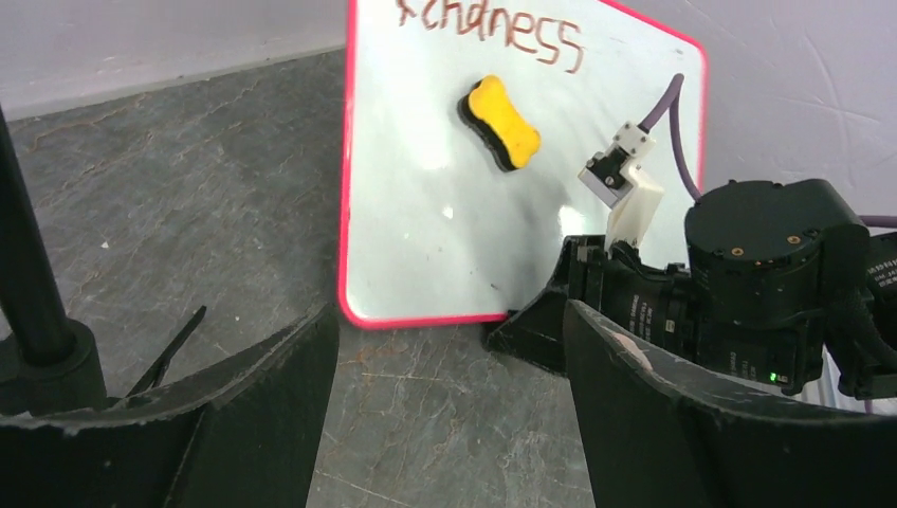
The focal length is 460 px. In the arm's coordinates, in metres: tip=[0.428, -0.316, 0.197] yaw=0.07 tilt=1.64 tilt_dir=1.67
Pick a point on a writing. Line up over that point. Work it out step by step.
Writing: at (536, 36)
Where the gripper would land: (331, 483)
Gap right in the picture ≈ 0.078 m
Gap up in the picture ≈ 0.310 m
Picture right, in the arm's axes = (cos(yaw), sin(yaw)) = (cos(0.07), sin(0.07)) = (0.998, 0.070)
Picture up, in the arm's axes = (-sin(yaw), cos(yaw)) = (-0.070, 0.998)
Move = gap right × picture right + gap up × picture up = 0.078 × (0.998, 0.070) + 0.310 × (-0.070, 0.998) = (0.056, 0.315) m
Goal = tip + move = (0.428, -0.316) + (0.056, 0.315) = (0.484, -0.001) m
Length of the move = √(0.056² + 0.315²) = 0.320 m
Lined up to begin with (within 0.02 m)? 0.320 ≥ 0.02, so no
